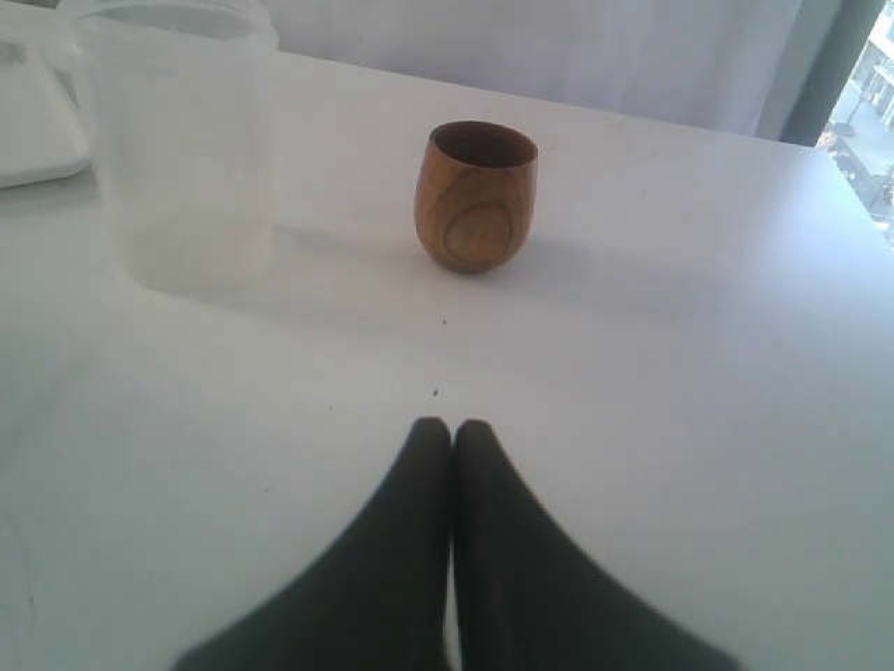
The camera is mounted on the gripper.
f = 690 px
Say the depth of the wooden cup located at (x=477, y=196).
Around 38.8 cm
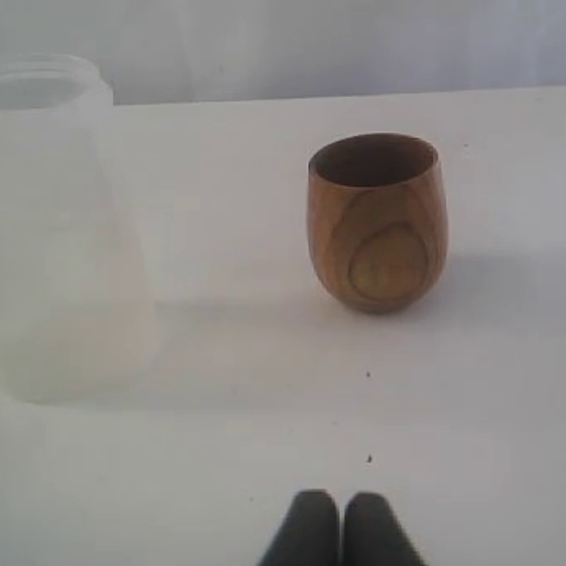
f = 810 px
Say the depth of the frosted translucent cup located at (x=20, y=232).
Around 35.7 cm
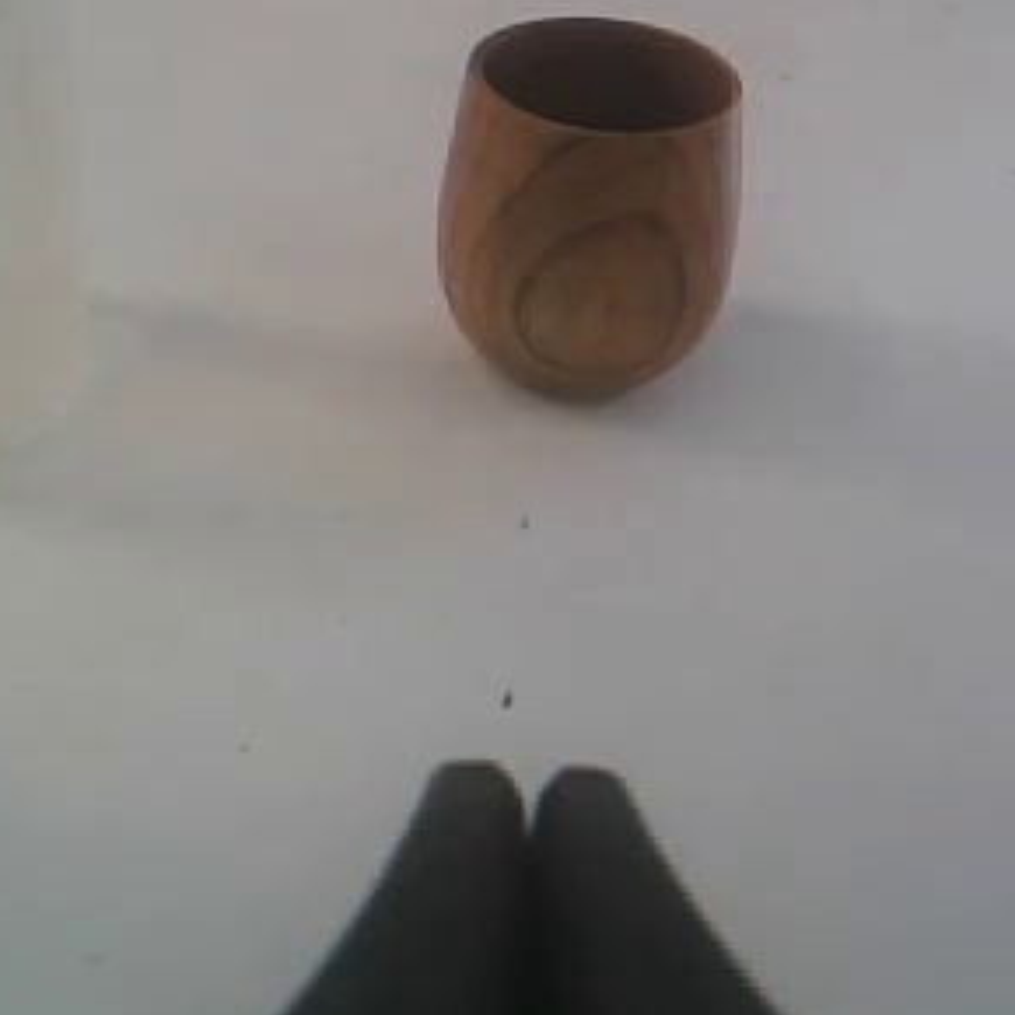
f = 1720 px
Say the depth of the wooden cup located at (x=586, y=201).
Around 38.8 cm
